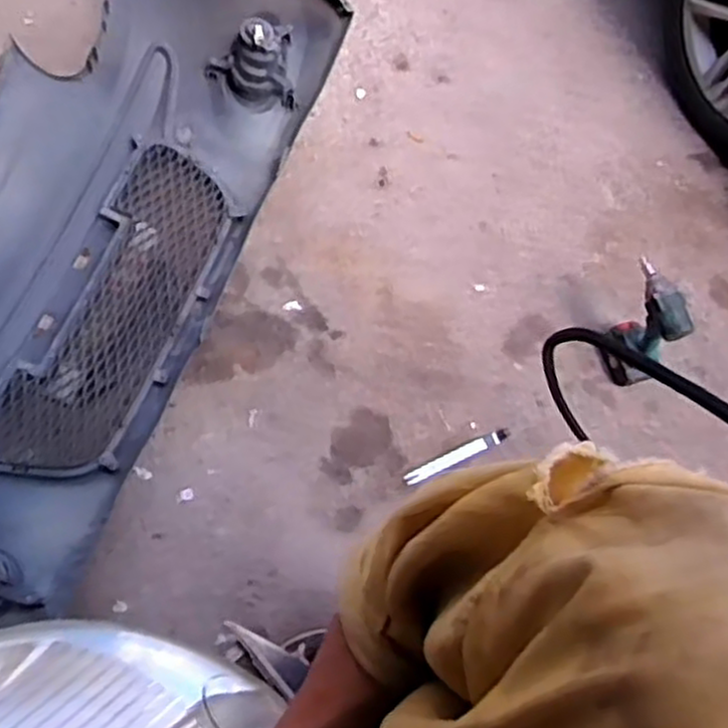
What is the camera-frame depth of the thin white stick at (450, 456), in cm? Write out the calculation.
Edge pixels: (404, 483), (508, 431)
True size across the view ≈ 24.4 cm
Size in pixels = √((508 − 404)² + (483 − 431)²) = 116 px
Focal length ≈ 770 px
Depth = focal length × true size ÷ size in pixels = 770 × 24.4 ÷ 116 = 162.0 cm
